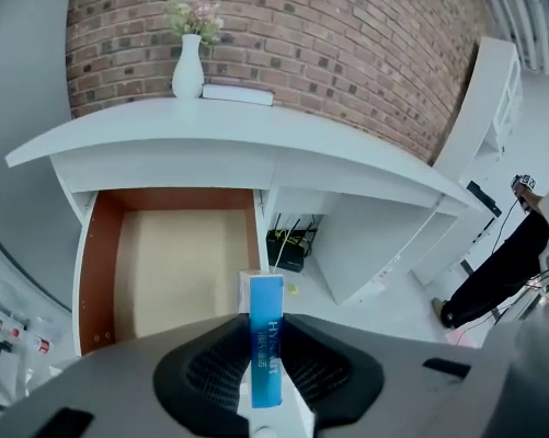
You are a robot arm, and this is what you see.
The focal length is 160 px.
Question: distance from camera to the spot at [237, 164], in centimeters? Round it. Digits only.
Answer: 18

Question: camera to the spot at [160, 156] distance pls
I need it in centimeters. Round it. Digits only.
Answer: 14

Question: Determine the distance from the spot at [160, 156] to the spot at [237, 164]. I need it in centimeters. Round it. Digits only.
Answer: 8

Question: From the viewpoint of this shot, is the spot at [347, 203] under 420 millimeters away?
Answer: no

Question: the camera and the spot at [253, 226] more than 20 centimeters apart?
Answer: yes

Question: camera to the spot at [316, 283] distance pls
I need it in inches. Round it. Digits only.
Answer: 37

